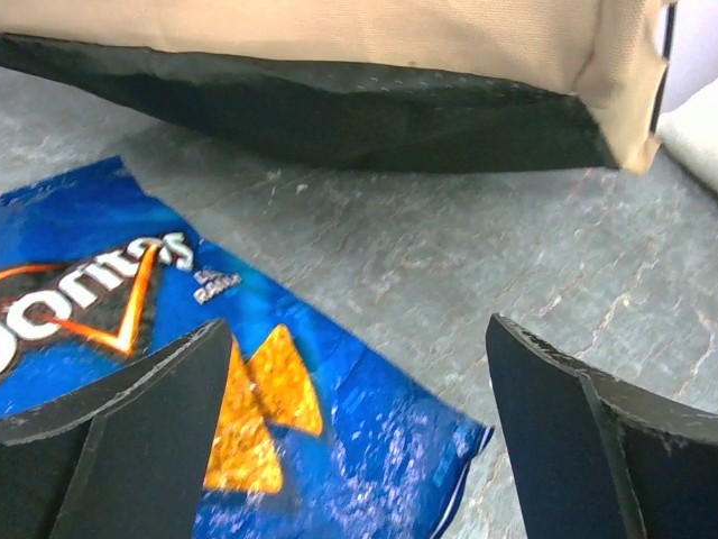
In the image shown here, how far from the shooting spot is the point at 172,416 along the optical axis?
4.04 inches

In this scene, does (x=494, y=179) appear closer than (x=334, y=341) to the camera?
No

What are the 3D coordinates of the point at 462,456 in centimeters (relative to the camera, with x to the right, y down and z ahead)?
(5.6, 10.1, 26.0)

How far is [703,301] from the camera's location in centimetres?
41.4

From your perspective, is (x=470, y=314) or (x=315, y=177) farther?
(x=315, y=177)

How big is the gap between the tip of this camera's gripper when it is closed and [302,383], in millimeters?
106

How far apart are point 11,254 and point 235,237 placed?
128mm

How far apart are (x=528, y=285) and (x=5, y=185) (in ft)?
1.225

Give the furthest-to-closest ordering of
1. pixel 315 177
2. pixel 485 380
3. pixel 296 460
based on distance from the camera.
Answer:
1. pixel 315 177
2. pixel 485 380
3. pixel 296 460

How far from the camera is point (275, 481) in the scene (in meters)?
0.206

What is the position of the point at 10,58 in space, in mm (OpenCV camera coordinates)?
(-188, -114, 261)

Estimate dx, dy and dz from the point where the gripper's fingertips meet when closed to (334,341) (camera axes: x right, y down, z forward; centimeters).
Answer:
(-1.4, 2.2, 12.3)

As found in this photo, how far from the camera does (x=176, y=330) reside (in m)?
0.231

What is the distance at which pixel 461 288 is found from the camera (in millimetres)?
356

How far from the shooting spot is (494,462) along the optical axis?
0.905 ft

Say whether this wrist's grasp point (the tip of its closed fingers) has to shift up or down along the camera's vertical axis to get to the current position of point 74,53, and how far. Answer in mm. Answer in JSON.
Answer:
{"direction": "up", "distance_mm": 130}

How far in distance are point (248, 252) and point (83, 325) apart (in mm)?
126

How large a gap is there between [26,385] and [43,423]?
6.20 inches

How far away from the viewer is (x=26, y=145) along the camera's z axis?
0.342 metres

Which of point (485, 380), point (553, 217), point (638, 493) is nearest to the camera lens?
point (638, 493)

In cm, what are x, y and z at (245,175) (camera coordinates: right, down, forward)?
(-8.8, -7.2, 37.6)

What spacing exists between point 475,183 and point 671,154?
298mm

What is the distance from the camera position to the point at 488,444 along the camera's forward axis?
0.921ft

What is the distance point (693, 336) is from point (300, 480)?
34.2cm

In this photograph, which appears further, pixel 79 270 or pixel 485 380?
pixel 485 380

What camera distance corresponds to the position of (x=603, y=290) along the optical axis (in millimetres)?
391

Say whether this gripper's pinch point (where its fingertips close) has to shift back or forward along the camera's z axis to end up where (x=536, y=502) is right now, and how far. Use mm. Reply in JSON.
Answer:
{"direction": "back", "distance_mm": 42}
